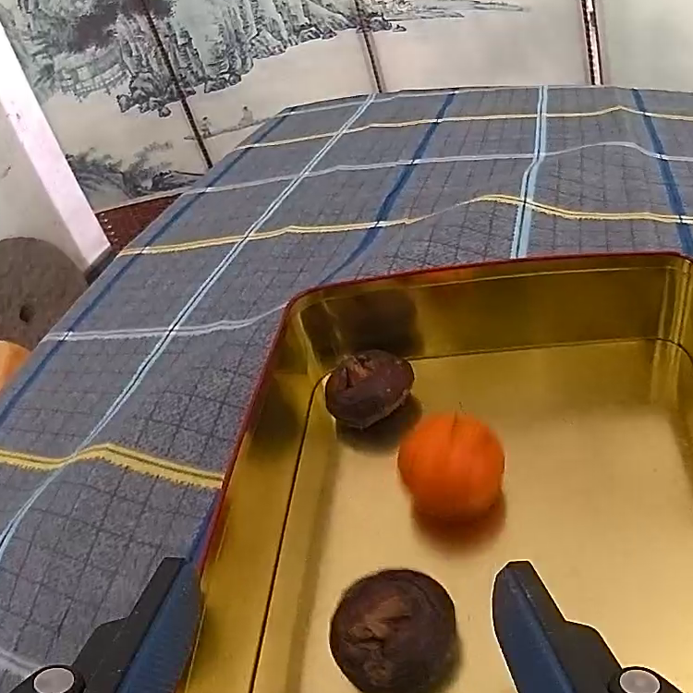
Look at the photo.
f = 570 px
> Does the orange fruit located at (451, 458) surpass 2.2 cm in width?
Yes.
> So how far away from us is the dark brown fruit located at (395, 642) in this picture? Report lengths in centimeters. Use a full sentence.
Along the camera's viewing axis, the dark brown fruit located at (395, 642) is 15.0 cm out.
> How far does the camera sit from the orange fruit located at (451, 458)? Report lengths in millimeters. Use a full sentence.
The orange fruit located at (451, 458) appears at a camera distance of 184 mm.
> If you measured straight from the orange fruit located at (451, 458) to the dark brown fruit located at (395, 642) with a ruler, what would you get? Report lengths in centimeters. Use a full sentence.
Measured in 3D, the distance from the orange fruit located at (451, 458) to the dark brown fruit located at (395, 642) is 6.4 cm.
